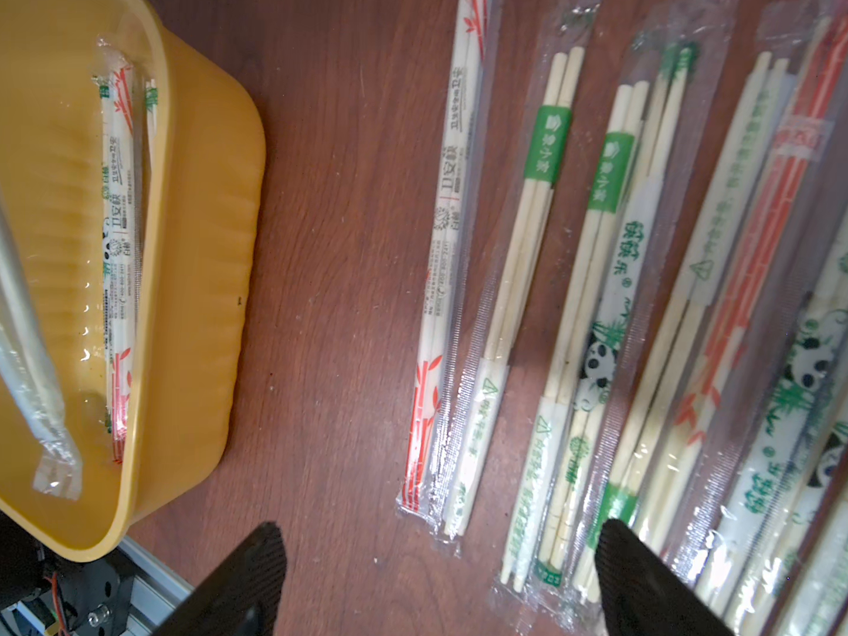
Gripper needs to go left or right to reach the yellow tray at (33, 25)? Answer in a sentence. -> The yellow tray at (33, 25) is positioned to the gripper's left.
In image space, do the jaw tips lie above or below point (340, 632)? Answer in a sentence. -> The jaw tips appear above point (340, 632) in the 2D image.
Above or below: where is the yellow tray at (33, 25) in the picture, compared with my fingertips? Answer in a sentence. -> The yellow tray at (33, 25) appears above the fingertips in the picture.
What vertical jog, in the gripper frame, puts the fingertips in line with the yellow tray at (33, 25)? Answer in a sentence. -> The gripper's vertical error to the yellow tray at (33, 25), expressed in its own frame, is 4.9 inches up.
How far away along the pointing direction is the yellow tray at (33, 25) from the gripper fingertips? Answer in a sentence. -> The approach depth from the fingertips to the yellow tray at (33, 25) is about 6.9 inches.
